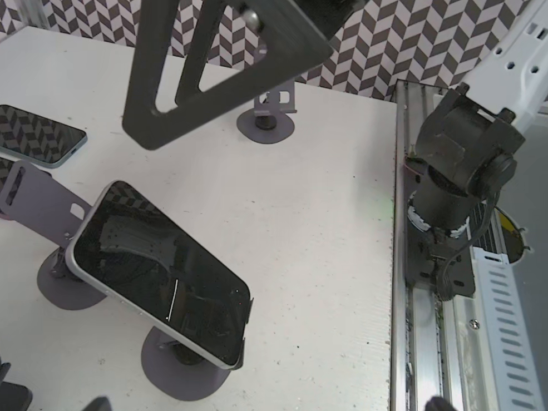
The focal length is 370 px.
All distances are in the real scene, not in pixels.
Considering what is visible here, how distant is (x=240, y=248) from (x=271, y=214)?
0.061 metres

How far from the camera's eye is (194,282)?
0.924 ft

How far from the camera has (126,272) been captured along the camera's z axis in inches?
9.33

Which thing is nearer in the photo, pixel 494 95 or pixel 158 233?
pixel 158 233

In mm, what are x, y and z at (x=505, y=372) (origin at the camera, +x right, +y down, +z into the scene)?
(210, 142, 357)

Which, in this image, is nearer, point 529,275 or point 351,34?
point 529,275

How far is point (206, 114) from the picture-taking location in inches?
5.17

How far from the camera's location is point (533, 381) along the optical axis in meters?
0.354

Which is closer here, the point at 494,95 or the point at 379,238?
the point at 494,95

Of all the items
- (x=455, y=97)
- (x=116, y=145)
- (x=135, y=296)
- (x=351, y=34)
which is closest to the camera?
(x=135, y=296)

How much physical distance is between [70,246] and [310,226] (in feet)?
0.926

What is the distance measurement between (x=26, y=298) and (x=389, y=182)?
1.435ft

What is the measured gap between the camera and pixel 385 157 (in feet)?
1.775

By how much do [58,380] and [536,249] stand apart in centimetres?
51.7

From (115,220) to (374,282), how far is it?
10.76 inches

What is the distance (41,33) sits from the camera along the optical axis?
0.674m

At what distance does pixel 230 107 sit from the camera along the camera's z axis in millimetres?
129

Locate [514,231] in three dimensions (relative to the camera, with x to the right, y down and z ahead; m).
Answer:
(0.291, 0.028, 0.473)

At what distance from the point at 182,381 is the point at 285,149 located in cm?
31.6

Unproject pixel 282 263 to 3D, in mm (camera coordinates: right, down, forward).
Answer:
(9, 59, 407)

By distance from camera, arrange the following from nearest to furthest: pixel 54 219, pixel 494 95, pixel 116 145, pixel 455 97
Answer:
1. pixel 54 219
2. pixel 494 95
3. pixel 455 97
4. pixel 116 145

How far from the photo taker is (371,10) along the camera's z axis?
2.042 feet

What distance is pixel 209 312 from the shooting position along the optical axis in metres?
0.283
